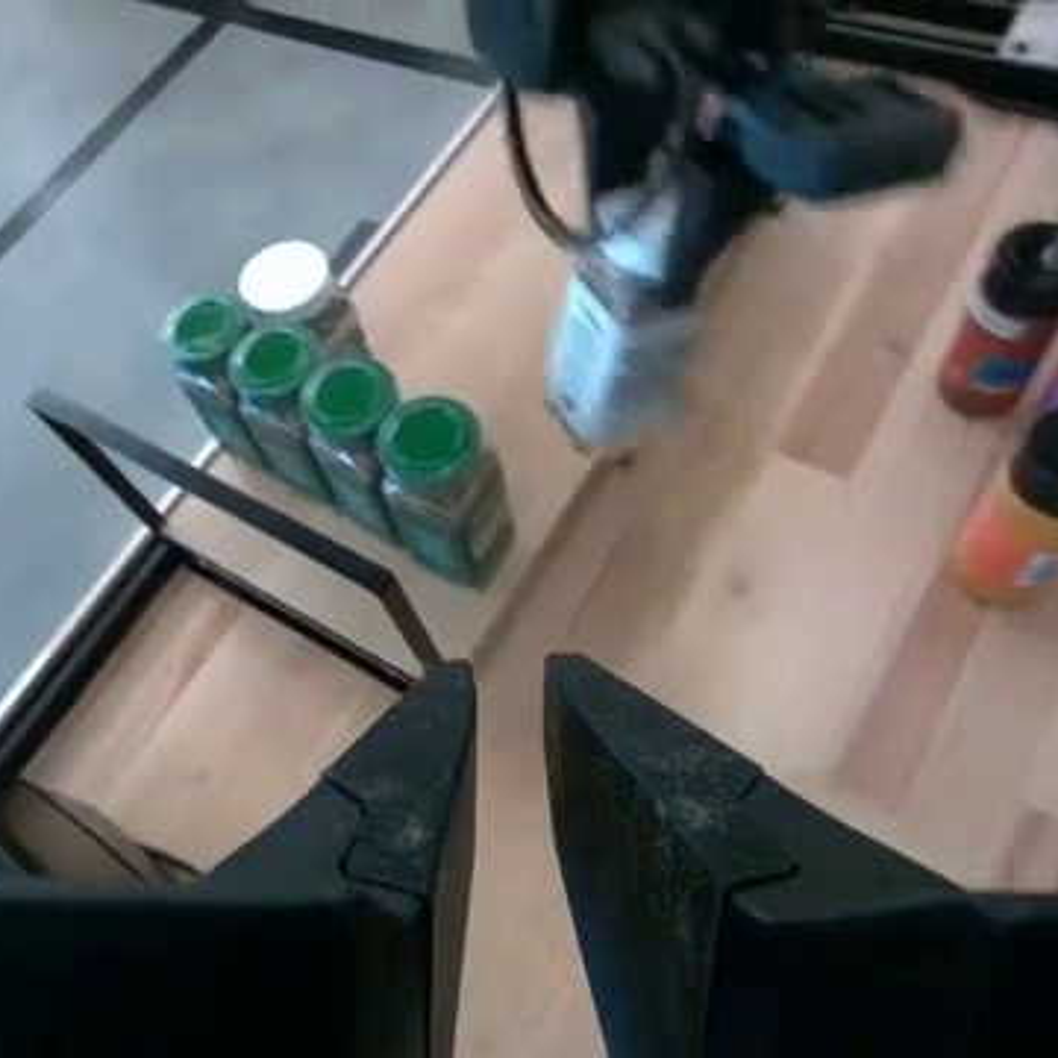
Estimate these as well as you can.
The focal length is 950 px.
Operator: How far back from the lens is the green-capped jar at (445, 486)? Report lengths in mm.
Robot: 401 millimeters.
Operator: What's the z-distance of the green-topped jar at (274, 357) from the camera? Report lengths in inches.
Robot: About 17.6 inches from the camera.
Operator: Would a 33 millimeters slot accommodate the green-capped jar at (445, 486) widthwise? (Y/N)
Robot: N
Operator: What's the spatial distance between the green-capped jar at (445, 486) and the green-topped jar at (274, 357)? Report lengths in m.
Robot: Approximately 0.110 meters.
